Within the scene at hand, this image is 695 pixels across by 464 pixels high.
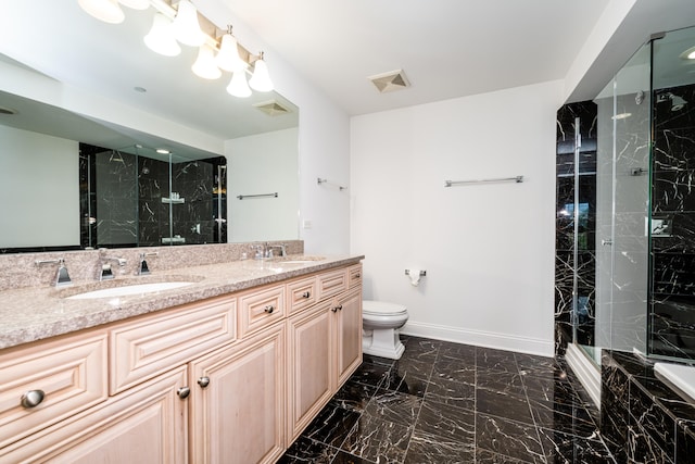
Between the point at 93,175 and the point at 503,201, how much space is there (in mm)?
2736

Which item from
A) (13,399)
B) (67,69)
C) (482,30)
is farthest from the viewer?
(482,30)

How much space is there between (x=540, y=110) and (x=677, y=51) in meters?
0.84

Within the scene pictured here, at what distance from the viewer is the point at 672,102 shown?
187 cm

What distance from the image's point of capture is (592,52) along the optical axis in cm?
176

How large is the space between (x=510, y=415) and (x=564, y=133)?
84.0 inches

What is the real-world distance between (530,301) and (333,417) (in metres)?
1.90

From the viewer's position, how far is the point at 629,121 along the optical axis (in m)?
1.85

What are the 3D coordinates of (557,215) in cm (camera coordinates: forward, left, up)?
(231, -172, 13)

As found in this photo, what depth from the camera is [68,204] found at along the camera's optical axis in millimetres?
1039

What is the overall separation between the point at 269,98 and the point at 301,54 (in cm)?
40

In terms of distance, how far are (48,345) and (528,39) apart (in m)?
2.65

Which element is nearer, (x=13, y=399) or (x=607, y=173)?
(x=13, y=399)

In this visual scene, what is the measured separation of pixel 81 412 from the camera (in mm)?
621

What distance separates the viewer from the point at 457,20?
66.0 inches

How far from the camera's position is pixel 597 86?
6.67 feet

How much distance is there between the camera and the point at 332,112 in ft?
8.95

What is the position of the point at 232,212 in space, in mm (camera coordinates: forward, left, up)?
(1776, 718, 122)

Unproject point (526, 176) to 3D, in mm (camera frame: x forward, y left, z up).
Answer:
(2426, -1528, 474)

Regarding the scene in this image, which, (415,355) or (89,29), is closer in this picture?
(89,29)

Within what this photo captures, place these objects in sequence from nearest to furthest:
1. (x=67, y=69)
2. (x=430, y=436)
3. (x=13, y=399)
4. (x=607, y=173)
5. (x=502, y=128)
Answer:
(x=13, y=399), (x=67, y=69), (x=430, y=436), (x=607, y=173), (x=502, y=128)

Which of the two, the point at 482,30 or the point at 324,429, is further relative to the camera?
the point at 482,30

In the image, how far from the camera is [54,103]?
3.36ft
